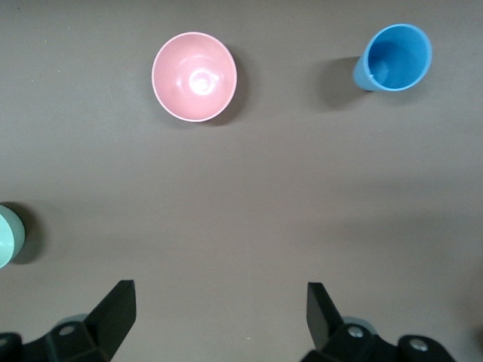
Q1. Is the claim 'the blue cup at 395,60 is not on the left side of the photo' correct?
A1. yes

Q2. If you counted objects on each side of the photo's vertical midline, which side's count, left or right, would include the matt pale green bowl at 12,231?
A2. left

